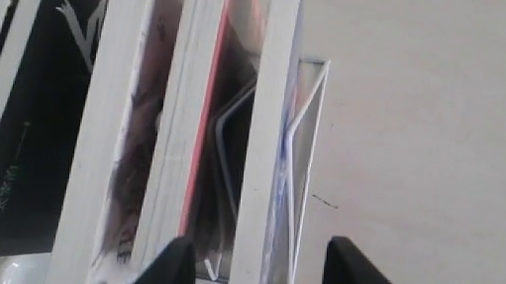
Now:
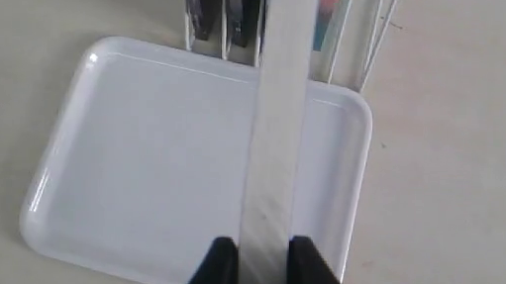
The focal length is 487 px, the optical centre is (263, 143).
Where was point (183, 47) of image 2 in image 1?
hidden
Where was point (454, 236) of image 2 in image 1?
out of view
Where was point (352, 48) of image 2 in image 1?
[283, 236]
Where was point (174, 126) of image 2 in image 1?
out of view
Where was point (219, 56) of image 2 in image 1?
hidden
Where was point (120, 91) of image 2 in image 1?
out of view
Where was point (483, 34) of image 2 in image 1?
[434, 208]
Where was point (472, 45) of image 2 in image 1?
[421, 223]
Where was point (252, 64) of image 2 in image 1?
hidden
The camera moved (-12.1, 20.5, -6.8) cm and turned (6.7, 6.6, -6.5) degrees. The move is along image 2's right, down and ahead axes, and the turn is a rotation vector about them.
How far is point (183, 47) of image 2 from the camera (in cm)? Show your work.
Match in image 1: hidden, so can't triangulate
Depth by eye ≈ 45.4 cm
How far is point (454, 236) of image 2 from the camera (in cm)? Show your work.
Match in image 1: out of view, so can't triangulate
Depth by eye ≈ 39.6 cm
